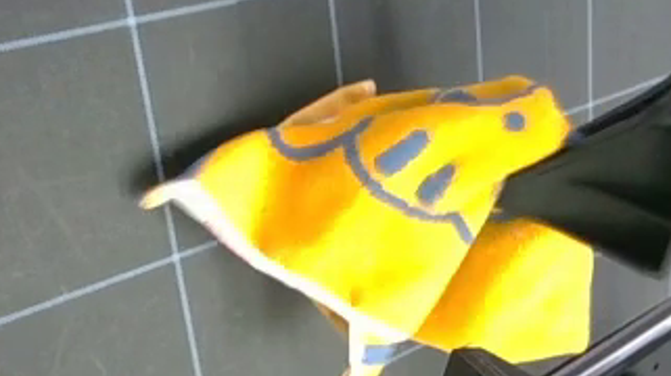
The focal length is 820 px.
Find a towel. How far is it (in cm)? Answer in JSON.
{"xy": [356, 201], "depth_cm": 34.2}
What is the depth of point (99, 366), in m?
0.374
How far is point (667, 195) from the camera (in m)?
0.317
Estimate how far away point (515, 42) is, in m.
0.484
